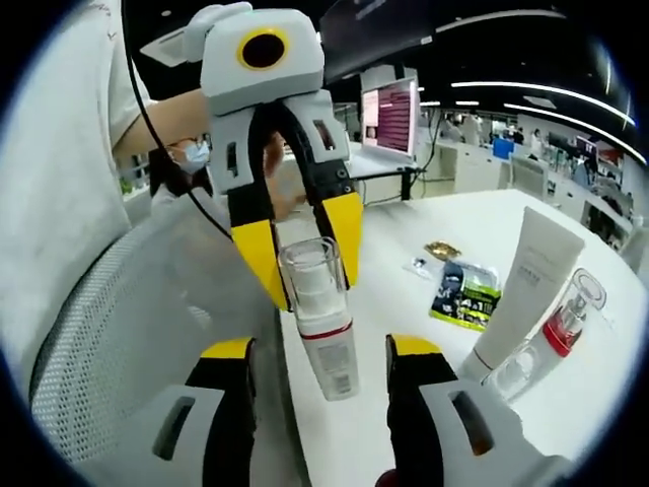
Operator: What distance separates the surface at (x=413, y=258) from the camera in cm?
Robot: It's about 38.6 centimeters away.
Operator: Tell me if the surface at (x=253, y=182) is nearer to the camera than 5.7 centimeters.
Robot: no
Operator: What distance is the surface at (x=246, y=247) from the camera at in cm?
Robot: Roughly 10.3 centimeters.
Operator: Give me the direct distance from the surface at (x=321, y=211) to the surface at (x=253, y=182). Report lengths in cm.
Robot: They're about 4.1 centimeters apart.
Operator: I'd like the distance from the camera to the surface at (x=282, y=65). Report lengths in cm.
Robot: It's about 9.0 centimeters away.
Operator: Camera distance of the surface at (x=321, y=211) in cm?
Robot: Maybe 11.4 centimeters.
